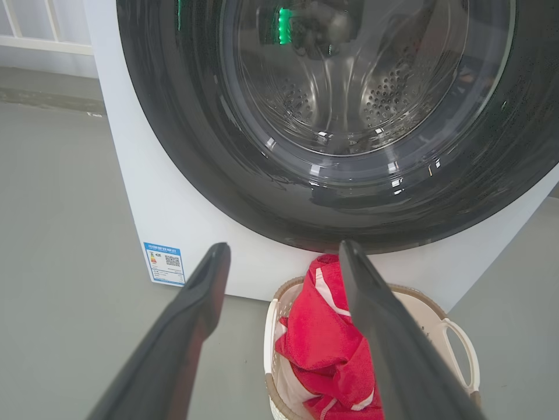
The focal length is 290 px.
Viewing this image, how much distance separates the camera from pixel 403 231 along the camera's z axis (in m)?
0.367

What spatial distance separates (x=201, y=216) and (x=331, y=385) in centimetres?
30.5

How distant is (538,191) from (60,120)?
1.418 metres

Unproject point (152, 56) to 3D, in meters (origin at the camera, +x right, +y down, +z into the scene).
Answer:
(-0.128, -0.155, 0.280)

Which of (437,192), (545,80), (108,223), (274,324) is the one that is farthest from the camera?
(108,223)

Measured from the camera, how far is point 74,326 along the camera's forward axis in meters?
0.514

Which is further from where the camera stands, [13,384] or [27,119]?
[27,119]

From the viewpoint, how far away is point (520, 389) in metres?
0.500

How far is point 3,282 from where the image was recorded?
56.3cm

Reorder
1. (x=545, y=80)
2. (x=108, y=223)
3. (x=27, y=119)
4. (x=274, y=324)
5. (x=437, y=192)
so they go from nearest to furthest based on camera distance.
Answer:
(x=545, y=80) → (x=437, y=192) → (x=274, y=324) → (x=108, y=223) → (x=27, y=119)

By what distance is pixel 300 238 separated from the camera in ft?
1.317

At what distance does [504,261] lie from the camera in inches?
30.54

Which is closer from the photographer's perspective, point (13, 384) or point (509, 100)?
point (509, 100)

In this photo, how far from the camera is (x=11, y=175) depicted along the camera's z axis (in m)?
0.810

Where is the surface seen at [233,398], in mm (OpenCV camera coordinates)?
(-72, 301, 454)

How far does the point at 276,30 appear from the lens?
1.019 feet

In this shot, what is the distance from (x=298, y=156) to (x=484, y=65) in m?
0.227

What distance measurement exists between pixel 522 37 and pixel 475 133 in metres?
0.098

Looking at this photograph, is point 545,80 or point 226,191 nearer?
point 545,80

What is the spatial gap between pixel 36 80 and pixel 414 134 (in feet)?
4.794

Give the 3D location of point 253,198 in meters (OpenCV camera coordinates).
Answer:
(-0.034, -0.015, 0.375)

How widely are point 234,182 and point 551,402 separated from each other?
2.259ft

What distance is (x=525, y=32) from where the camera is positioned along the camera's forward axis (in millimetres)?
237
